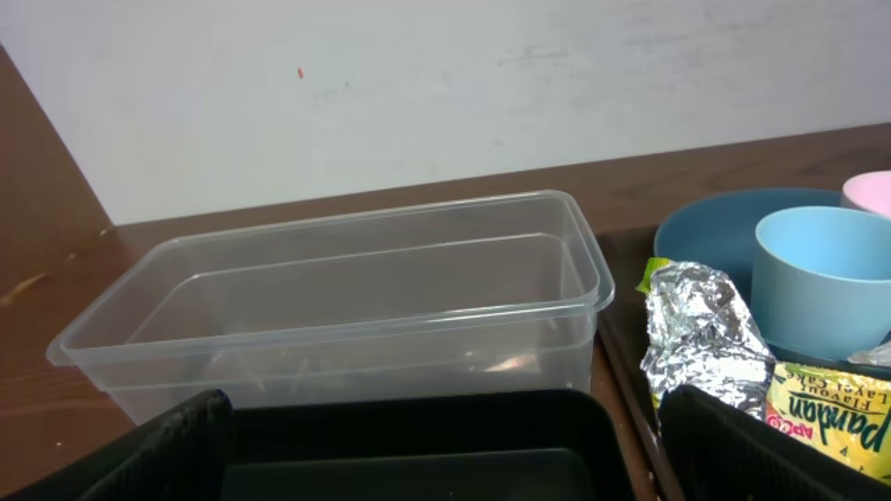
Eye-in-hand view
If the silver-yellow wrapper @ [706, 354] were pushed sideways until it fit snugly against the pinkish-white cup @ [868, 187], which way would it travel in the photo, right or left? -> Right.
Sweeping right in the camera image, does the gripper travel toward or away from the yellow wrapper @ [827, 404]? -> Toward.
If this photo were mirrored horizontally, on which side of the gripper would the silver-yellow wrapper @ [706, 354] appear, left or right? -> Left.
